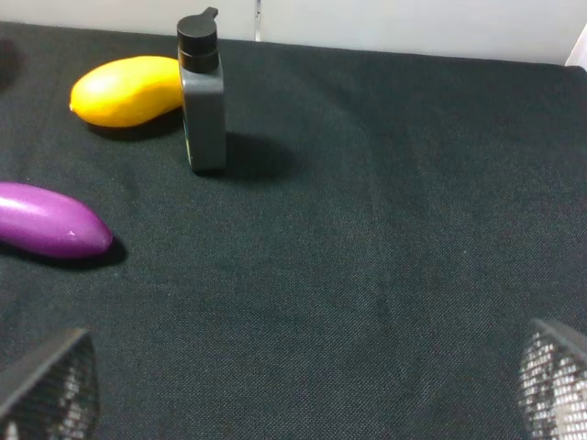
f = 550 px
[INFO] hand move to the bottle at (200, 66): left 7.7 cm; up 2.0 cm; forward 36.3 cm
